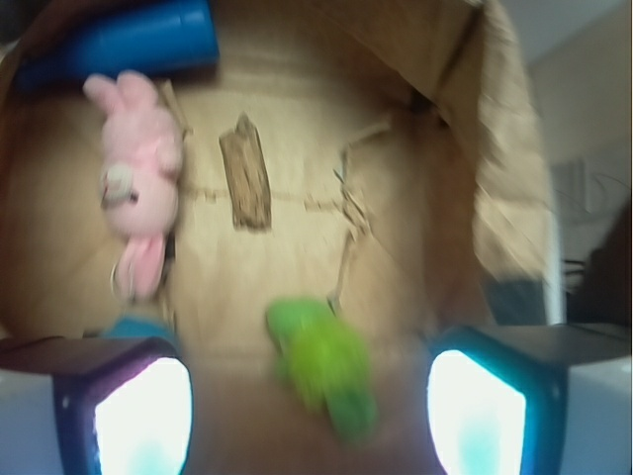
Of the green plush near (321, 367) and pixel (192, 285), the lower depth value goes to the green plush near (321, 367).
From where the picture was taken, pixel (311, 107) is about 0.212 m away.
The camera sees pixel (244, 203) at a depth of 0.197 m.
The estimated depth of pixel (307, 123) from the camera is 0.211 m.
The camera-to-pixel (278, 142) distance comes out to 0.206 m.
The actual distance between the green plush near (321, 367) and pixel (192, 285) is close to 0.088 m.
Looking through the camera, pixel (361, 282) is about 0.207 m away.
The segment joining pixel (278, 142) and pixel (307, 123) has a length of 0.023 m.
